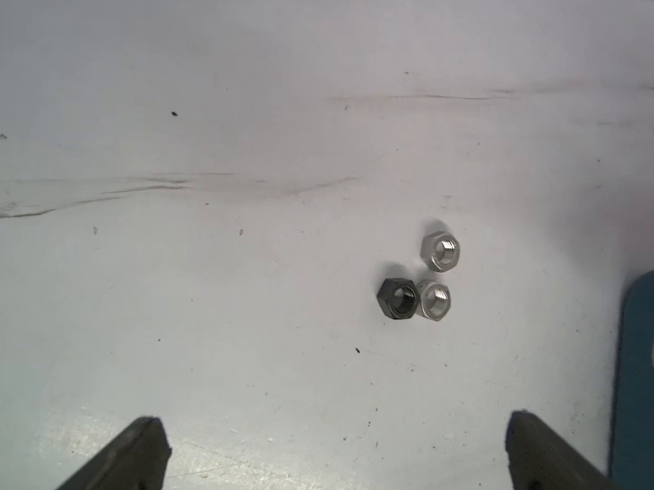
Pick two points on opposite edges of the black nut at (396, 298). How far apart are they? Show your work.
Real size ≈ 2.8 cm
Edge pixels: (377, 298), (419, 298)
Apparent size = 419 - 377 = 42 px
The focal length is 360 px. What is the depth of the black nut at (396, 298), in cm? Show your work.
Distance from the camera = focal length * real size / apparent size = 360 * 2.8 / 42 = 24.0 cm
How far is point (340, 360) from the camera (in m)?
0.23
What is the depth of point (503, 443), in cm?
27.6
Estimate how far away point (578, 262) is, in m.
0.30
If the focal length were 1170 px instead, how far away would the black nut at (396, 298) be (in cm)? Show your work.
Distance from the camera = focal length * real size / apparent size = 1170 * 2.8 / 42 = 78.0 cm
